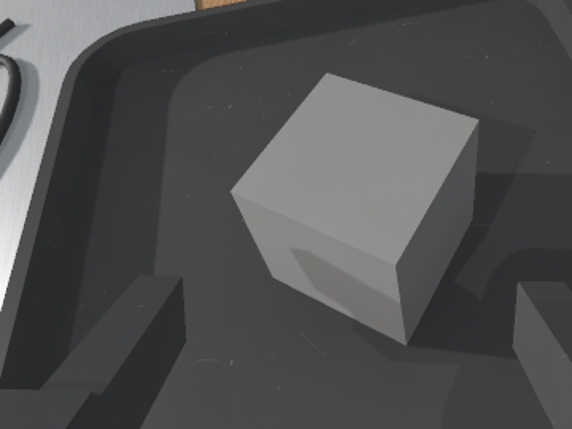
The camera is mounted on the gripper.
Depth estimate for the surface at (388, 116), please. Approx. 16.8 cm
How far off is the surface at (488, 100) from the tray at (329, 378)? Approx. 13.0 cm
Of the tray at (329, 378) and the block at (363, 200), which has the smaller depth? The block
